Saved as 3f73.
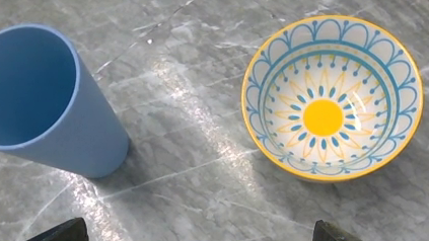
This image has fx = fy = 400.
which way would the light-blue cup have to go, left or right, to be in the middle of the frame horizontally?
right
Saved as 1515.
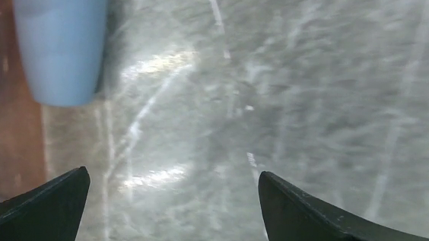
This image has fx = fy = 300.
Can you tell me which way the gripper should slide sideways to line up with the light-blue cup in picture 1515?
left
